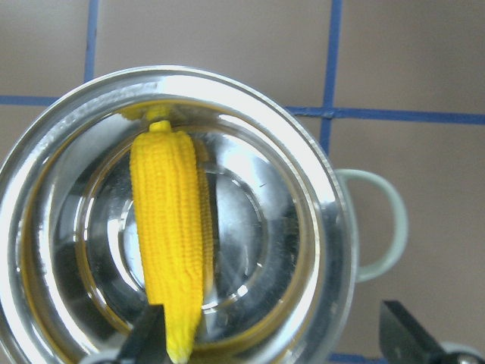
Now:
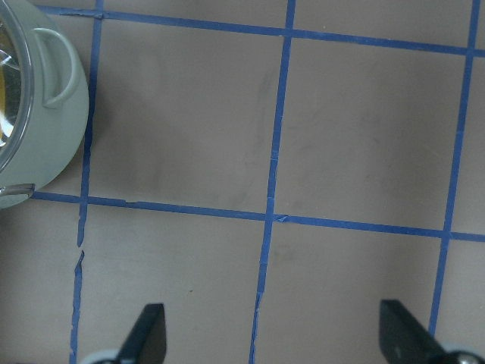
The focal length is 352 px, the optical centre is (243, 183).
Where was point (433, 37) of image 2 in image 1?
out of view
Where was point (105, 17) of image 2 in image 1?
[336, 116]
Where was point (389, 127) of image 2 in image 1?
out of view
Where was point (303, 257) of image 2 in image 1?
out of view
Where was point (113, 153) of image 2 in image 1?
hidden
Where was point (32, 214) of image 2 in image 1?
out of view
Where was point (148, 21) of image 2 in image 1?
[393, 118]
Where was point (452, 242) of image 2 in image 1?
out of view
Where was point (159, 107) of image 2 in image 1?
[411, 230]
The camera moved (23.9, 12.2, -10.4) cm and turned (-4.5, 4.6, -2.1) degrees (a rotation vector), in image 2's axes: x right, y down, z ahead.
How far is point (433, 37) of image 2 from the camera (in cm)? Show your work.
In image 1: out of view, so can't triangulate
Estimated depth: about 44.7 cm
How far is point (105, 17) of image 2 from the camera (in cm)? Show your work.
In image 1: (336, 116)
Lens distortion: small
Without the rotation = (336, 116) rotated by (4.5, -4.6, 2.1) degrees = (311, 91)
Disparity in x = 311 - 105 = 206 px
Pixels from centre = 311 - 243 = 68 px
Depth = (focal length * move right - pixels from centre * move ahead) / disparity = (352 * 23.9 - 68 * (-10.4)) / 206 = (8412.8 - (-707.2)) / 206 = 9120 / 206 = 44.3 cm
